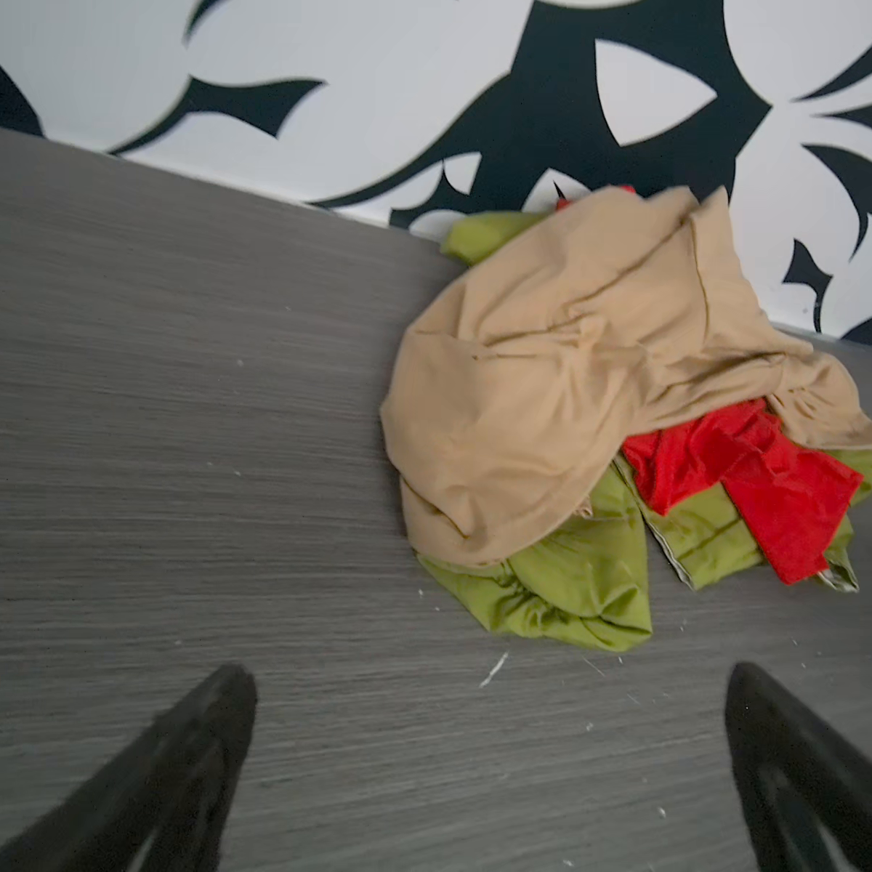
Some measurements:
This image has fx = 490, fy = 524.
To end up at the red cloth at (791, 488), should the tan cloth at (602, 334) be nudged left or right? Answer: Right.
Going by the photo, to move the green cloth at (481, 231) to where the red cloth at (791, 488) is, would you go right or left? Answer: Right.
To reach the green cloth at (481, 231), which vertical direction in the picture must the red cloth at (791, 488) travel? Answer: Up.
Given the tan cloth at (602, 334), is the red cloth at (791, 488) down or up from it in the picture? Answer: Down.
